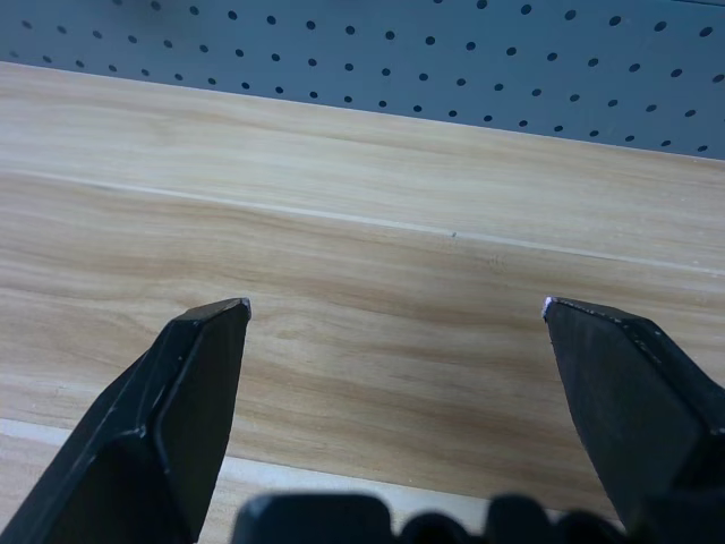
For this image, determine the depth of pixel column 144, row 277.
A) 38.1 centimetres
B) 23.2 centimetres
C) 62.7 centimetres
B

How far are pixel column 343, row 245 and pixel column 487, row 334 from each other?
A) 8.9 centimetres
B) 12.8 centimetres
A

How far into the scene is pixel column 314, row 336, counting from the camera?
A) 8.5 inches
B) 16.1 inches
A

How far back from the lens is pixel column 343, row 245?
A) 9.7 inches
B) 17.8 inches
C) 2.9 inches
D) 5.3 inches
A

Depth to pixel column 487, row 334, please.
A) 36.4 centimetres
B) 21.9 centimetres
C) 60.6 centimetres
B

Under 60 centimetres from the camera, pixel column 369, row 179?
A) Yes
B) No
A

